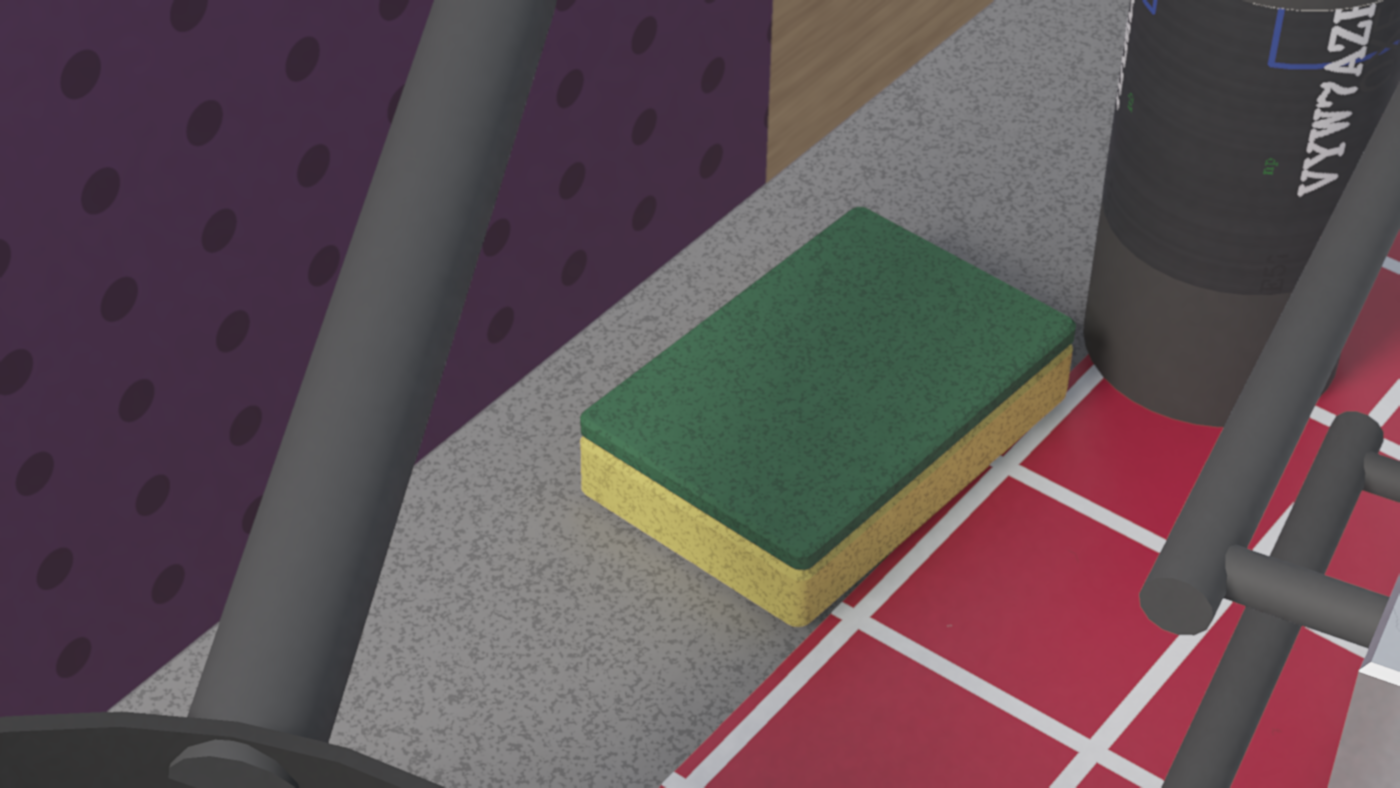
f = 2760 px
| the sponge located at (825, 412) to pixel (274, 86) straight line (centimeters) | 43 |
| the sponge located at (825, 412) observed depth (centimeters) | 59 |
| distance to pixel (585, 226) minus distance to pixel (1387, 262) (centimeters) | 51 |
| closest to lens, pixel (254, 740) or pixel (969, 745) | pixel (254, 740) |
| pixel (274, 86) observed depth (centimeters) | 97 |
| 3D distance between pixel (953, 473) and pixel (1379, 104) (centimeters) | 12 |
